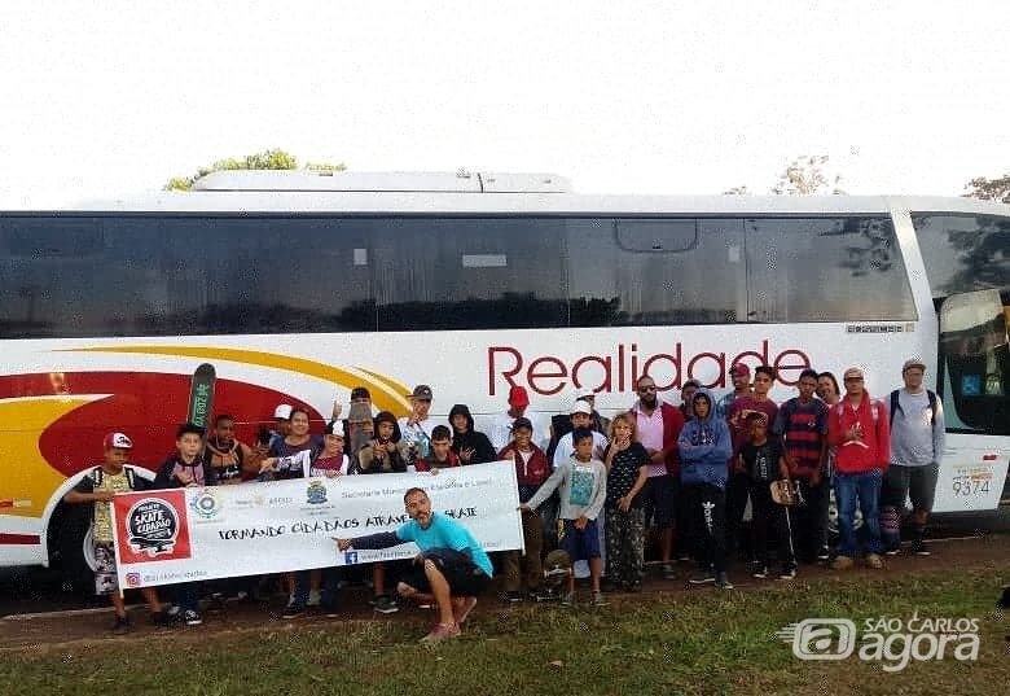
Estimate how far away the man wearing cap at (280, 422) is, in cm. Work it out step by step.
Edges: (282, 403), (271, 446)
True size ≈ 37.6 cm
Apparent size = √((282 − 271)² + (446 − 403)²) = 44 px
Focal length ≈ 840 px
Distance from the camera = focal length × true size / apparent size = 840 × 37.6 / 44 = 717.8 cm
